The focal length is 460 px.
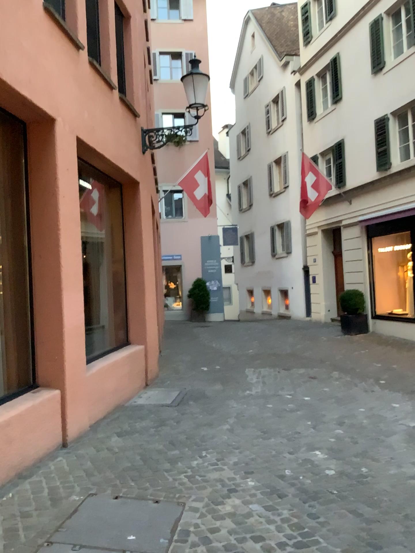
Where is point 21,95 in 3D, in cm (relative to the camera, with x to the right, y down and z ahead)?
(-154, -146, 387)

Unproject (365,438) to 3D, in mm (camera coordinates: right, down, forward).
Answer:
(1595, 1690, 4660)

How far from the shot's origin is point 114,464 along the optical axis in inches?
153

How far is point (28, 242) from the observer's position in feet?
15.2

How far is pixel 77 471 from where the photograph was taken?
12.3ft

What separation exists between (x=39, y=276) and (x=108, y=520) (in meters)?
2.41

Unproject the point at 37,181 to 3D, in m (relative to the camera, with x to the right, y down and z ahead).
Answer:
(-1.67, -0.87, 4.55)

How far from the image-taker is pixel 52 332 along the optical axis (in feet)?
14.7

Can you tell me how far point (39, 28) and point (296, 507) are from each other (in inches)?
180

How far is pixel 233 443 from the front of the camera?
4.47 meters

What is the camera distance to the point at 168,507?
3162 mm

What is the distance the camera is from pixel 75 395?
4641 millimetres

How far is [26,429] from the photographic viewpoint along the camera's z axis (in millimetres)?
3697

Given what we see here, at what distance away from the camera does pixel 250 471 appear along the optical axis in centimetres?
381
